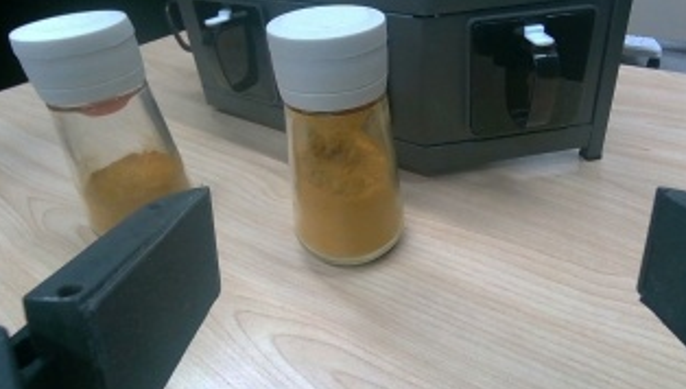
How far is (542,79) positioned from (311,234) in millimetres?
166

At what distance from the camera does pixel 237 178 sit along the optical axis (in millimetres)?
381

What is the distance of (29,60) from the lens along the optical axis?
0.800 ft

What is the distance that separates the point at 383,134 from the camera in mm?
243

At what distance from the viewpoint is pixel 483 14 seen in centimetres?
27.4

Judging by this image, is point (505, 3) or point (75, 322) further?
point (505, 3)

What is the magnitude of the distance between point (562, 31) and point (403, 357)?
0.703 feet

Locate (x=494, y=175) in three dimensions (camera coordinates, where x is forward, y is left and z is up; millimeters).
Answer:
(342, -112, 14)

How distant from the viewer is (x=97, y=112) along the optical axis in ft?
0.864

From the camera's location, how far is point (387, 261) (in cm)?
28.2

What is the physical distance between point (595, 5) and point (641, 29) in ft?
4.643

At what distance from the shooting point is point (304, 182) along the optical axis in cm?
25.4

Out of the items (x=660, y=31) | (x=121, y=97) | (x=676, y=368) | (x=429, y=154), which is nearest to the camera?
(x=676, y=368)

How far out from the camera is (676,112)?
0.390 m

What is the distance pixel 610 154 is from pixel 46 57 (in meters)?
0.368

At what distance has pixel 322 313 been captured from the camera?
256 mm

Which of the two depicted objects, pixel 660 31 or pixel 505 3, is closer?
pixel 505 3

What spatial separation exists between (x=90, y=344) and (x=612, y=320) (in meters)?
0.239

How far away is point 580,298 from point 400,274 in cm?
9.7

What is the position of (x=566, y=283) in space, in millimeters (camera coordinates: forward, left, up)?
(252, -123, -49)

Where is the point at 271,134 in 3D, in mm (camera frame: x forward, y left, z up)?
(437, 63, 55)

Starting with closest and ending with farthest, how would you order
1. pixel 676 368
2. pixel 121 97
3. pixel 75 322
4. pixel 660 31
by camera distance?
1. pixel 75 322
2. pixel 676 368
3. pixel 121 97
4. pixel 660 31
